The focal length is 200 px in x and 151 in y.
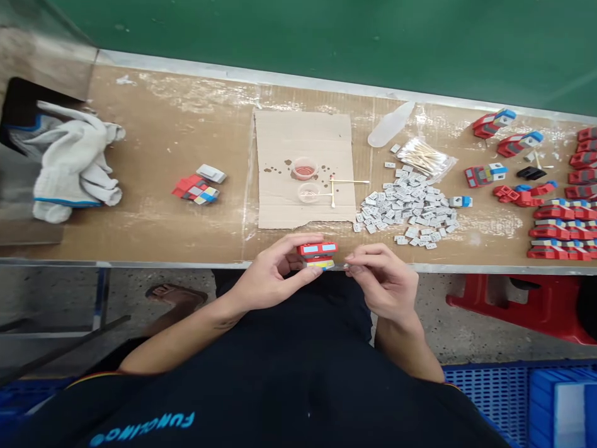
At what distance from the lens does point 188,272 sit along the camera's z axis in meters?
1.042

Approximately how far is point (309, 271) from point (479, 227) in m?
0.343

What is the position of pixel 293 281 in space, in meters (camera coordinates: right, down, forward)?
(-0.005, 0.084, 0.216)

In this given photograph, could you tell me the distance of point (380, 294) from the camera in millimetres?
204

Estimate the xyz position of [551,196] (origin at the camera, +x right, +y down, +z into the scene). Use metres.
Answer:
(0.500, -0.072, 0.352)

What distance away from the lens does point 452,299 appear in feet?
3.468

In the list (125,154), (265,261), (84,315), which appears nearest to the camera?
(265,261)

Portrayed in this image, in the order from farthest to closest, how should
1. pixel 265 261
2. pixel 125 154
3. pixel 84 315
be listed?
pixel 84 315 > pixel 125 154 > pixel 265 261

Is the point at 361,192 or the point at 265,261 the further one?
the point at 361,192

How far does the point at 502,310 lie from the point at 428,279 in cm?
37.3

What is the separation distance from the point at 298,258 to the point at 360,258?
9.4 cm

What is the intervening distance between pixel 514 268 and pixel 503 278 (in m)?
1.242

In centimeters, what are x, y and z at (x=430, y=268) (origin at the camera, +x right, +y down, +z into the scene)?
(23.6, 10.4, 33.1)

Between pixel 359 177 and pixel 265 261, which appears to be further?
pixel 359 177

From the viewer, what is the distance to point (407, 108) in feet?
0.814

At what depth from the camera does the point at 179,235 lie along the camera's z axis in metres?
0.312

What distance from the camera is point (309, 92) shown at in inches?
13.14

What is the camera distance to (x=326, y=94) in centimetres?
33.6

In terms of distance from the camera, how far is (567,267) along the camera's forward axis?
0.343 meters

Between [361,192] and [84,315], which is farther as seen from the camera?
[84,315]

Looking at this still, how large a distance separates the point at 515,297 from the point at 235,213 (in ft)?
5.985

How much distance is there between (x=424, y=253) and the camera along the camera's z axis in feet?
1.077

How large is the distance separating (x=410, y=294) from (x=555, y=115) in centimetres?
57.1
